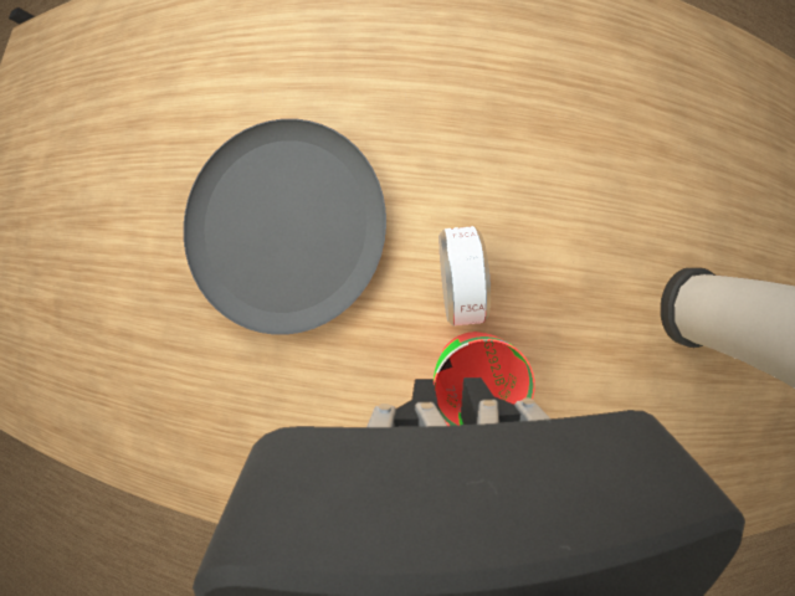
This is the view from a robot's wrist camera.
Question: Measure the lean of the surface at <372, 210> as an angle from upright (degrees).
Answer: Around 65°.

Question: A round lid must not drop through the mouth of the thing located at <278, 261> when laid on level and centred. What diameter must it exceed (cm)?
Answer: Around 21.8 centimetres.

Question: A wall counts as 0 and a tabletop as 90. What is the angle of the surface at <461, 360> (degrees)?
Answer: Around 90°.

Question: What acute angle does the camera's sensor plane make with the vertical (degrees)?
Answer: Around 84°.

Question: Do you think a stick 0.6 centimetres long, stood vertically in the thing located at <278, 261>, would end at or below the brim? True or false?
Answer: True.

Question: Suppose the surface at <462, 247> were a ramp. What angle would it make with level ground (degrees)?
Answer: Around 35°.

